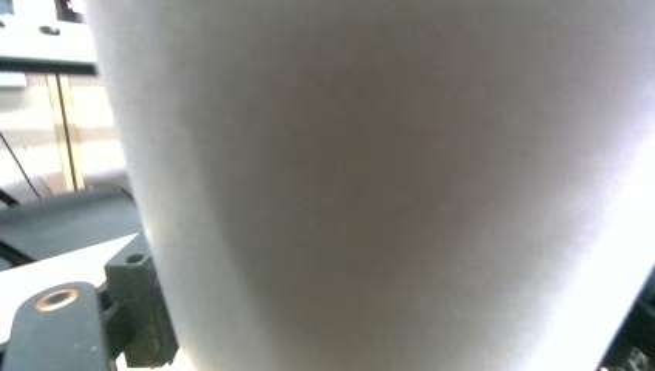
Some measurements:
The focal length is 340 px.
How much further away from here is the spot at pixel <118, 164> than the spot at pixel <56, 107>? Roughly 0.27 metres
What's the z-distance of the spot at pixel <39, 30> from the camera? Roughly 1.22 metres
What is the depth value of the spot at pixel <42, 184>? Roughly 1.31 metres
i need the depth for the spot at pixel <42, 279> Roughly 0.37 metres
